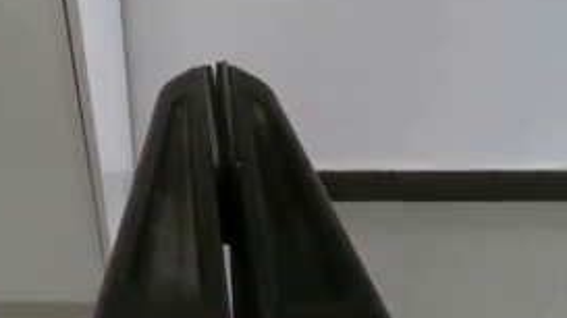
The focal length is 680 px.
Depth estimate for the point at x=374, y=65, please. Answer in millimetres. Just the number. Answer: 1056
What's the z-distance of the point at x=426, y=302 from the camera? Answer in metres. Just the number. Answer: 1.137
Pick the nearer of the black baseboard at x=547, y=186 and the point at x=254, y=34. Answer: point at x=254, y=34
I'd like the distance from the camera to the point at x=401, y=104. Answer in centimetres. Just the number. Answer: 112.5
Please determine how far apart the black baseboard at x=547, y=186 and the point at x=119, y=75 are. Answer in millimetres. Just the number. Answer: 804
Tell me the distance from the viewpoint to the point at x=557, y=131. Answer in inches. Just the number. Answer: 47.7
